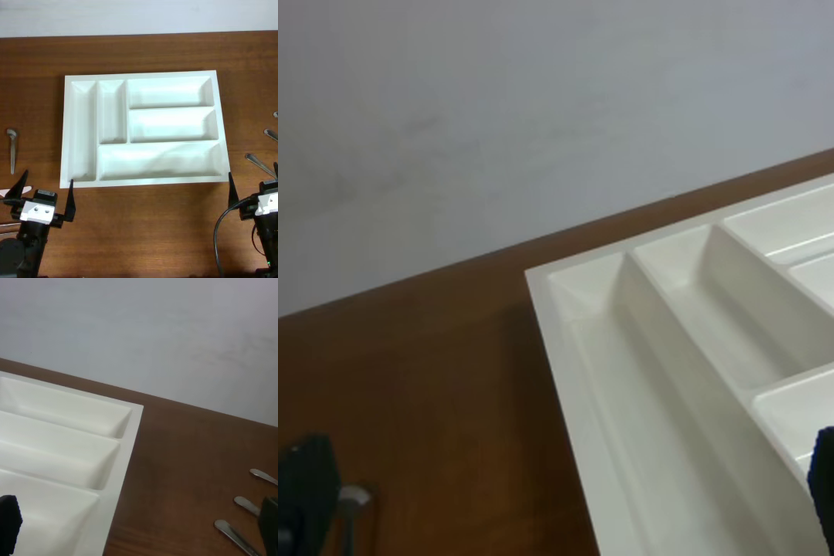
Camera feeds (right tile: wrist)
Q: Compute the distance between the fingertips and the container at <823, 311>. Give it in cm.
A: ~26.4 cm
